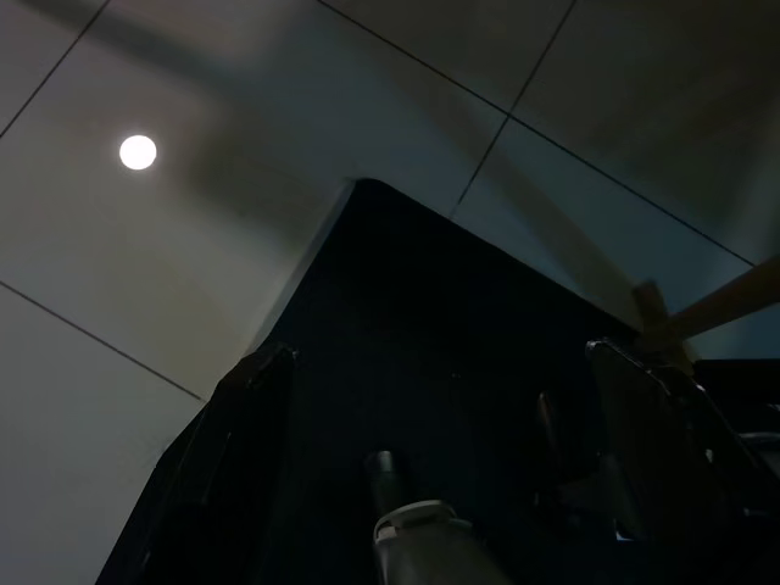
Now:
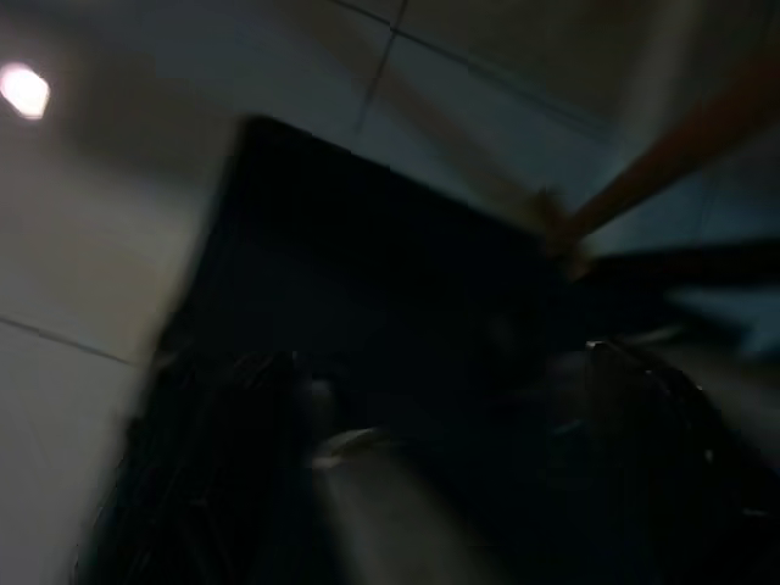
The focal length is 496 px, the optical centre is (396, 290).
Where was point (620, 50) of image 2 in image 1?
[724, 156]
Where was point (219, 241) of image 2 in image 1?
[314, 293]
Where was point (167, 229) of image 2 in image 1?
[265, 275]
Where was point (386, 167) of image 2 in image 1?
[486, 241]
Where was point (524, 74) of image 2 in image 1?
[627, 169]
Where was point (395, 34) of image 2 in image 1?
[508, 118]
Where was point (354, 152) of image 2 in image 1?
[455, 223]
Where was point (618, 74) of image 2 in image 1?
[721, 178]
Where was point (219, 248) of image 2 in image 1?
[313, 299]
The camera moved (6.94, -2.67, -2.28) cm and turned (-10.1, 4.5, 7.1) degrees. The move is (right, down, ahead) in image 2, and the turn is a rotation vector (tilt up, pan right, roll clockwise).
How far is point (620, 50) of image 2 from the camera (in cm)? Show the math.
Match in image 1: (724, 156)
Lens distortion: small
Without the rotation = (724, 156) rotated by (10.1, -4.5, -7.1) degrees = (667, 26)
Parallax in x = 667 − 620 = 47 px
Pixels from centre = 667 − 396 = 271 px
Depth = (focal length × move right − pixels from centre × move ahead) / parallax = (496 × 6.94 − 271 × (-2.28)) / 47 = (3442.24 − (-617.88)) / 47 = 4060.12 / 47 = 86.4 cm
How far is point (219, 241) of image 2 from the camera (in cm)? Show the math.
Match in image 1: (314, 293)
Lens distortion: small
Without the rotation = (314, 293) rotated by (10.1, -4.5, -7.1) degrees = (268, 217)
Parallax in x = 268 − 219 = 49 px
Pixels from centre = 268 − 396 = -128 px
Depth = (focal length × move right − pixels from centre × move ahead) / parallax = (496 × 6.94 − (-128) × (-2.28)) / 49 = (3442.24 − 291.84) / 49 = 3150.4 / 49 = 64.3 cm
